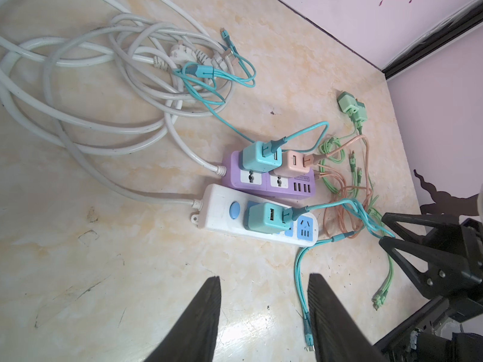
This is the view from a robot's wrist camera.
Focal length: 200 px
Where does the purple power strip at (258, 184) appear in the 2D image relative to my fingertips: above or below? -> above
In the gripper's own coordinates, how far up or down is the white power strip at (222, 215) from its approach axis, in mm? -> down: 66
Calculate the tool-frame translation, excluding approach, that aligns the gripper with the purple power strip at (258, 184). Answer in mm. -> left: 3, then down: 54
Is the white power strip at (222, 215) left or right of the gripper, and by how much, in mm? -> left: 47
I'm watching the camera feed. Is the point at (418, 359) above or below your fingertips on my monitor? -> below
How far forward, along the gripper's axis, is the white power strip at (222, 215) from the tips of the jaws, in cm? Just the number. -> 13.7
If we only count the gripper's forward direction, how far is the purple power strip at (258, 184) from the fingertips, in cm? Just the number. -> 18.7
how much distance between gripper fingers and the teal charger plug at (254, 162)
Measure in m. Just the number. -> 0.163
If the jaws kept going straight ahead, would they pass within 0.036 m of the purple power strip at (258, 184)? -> no
